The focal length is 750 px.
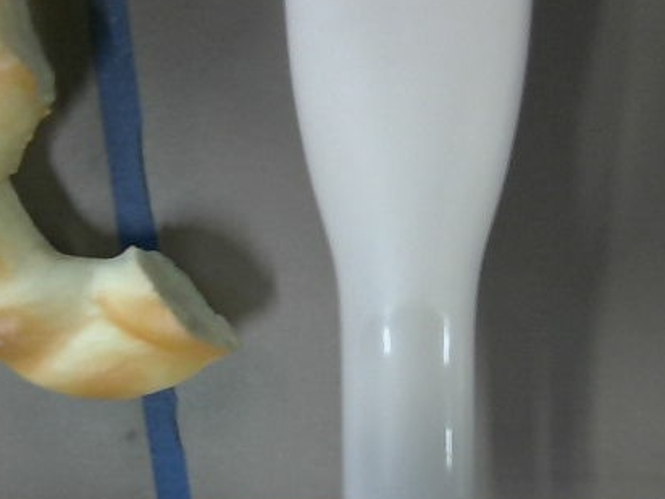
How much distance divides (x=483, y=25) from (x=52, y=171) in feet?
0.398

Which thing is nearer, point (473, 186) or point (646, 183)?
point (473, 186)

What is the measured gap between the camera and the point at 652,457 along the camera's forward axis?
200mm

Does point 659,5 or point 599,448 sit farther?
point 599,448

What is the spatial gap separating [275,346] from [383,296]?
0.081m

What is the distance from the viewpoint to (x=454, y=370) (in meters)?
0.126

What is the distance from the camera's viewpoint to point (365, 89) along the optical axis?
0.121 m

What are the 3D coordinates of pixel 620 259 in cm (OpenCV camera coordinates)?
(7.2, 0.2, 18.7)

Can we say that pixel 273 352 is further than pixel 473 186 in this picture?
Yes

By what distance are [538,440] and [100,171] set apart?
13.6 centimetres

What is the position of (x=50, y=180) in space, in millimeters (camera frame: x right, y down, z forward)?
(-72, -18, 195)

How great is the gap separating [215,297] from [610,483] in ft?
0.394

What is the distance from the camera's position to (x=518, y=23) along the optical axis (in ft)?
0.409

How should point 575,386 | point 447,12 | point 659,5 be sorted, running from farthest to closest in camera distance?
point 575,386 → point 659,5 → point 447,12

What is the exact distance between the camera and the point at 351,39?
0.394ft

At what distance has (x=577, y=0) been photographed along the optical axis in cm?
17.4

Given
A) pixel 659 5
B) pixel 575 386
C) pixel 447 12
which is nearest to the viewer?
pixel 447 12

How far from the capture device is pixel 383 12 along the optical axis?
0.388 ft

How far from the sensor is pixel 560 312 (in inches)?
7.55

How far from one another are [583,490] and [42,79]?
0.175 metres

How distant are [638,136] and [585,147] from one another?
0.013m

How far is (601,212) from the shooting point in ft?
0.607

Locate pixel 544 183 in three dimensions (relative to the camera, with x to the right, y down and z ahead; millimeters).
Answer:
(52, -16, 184)
